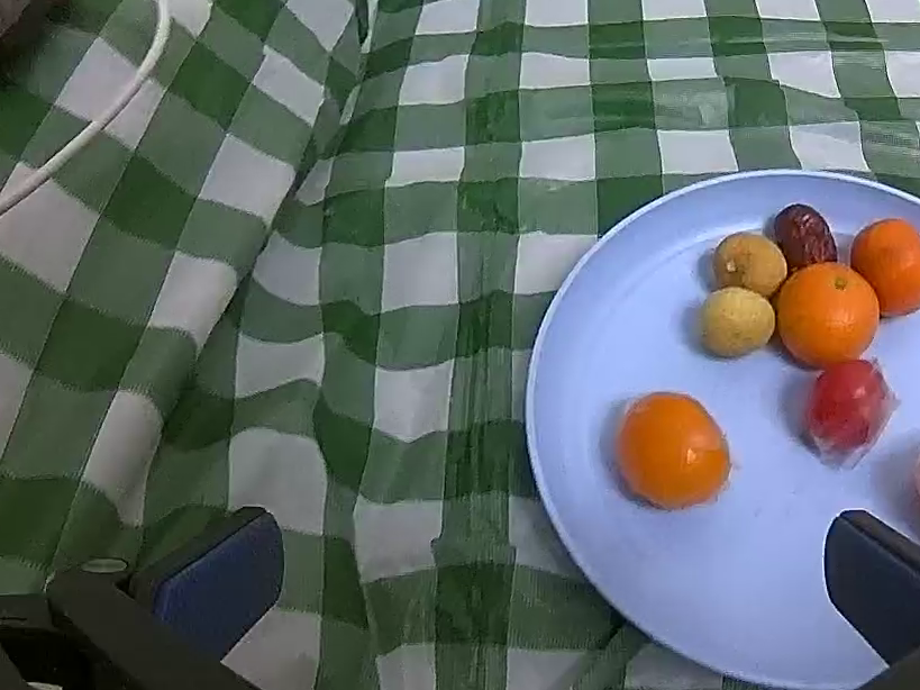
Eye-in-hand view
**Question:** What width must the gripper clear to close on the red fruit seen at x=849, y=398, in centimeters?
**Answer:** 3.1 cm

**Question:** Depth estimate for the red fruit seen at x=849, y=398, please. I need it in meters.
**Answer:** 0.263 m

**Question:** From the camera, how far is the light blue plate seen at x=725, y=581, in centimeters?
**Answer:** 25.9 cm

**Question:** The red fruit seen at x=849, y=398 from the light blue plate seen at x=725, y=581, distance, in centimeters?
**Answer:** 7.3 cm

